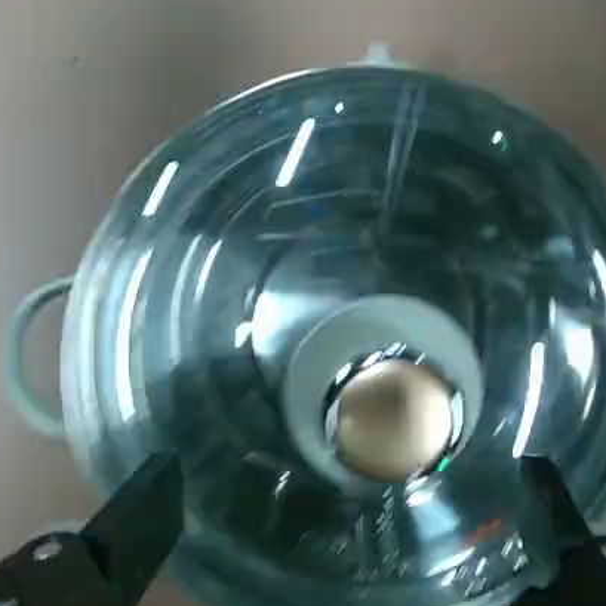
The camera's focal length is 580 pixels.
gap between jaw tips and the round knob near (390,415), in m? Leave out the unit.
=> 0.027
